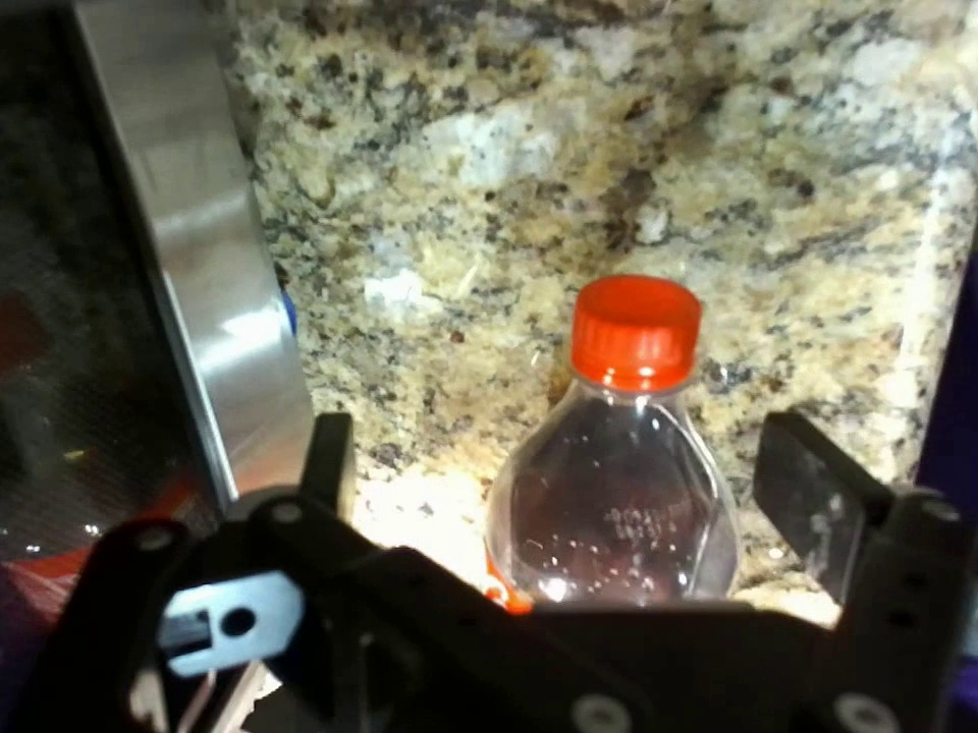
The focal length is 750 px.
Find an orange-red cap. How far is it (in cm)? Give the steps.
Position in the image: (635, 308)
Edges: (573, 323), (695, 343)
Apparent span = √((695 − 573)² + (343 − 323)²) = 124 px
Real span ≈ 2.8 cm
Depth = focal length × real span / apparent span = 750 × 2.8 / 124 = 16.9 cm
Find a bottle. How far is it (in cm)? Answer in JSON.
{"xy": [612, 530], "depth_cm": 18.9}
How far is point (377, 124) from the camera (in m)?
0.210
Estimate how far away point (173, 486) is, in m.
0.178
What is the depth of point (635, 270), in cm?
21.1
